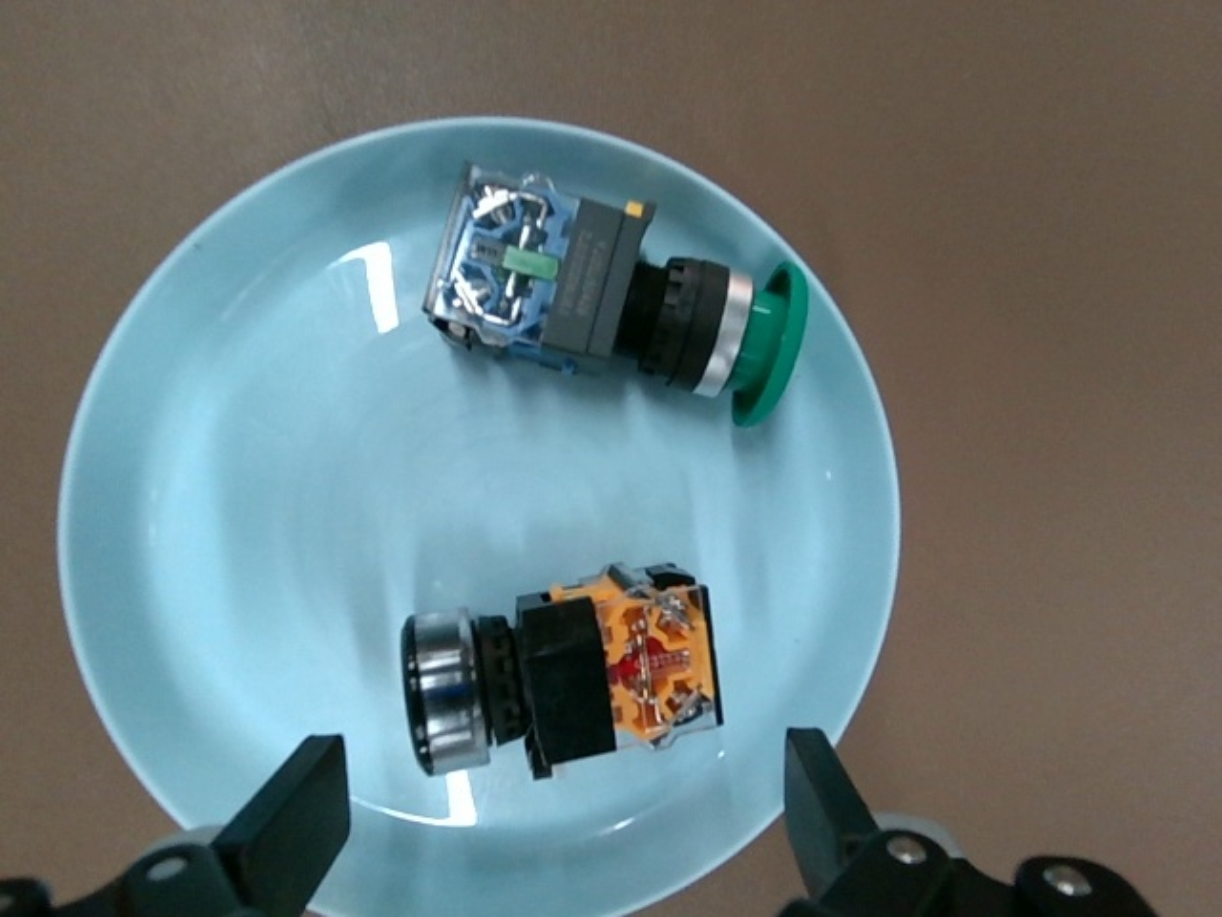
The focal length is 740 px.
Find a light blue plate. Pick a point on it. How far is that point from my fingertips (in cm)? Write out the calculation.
Where the fingertips would meet: pixel (570, 746), depth ≈ 16.4 cm
Light blue plate: pixel (298, 472), depth ≈ 17.2 cm
Ahead = object depth - fingertip depth = 17.2 - 16.4 = 0.8 cm
Right of the fingertips ≈ -6.4 cm
Down from the fingertips ≈ -6.1 cm
Distance = √(ahead² + right² + down²) = √(0.8² + (-6.4)² + (-6.1)²) = 8.9 cm
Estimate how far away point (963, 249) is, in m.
0.20
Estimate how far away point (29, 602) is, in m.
0.17
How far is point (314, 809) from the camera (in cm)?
13.4
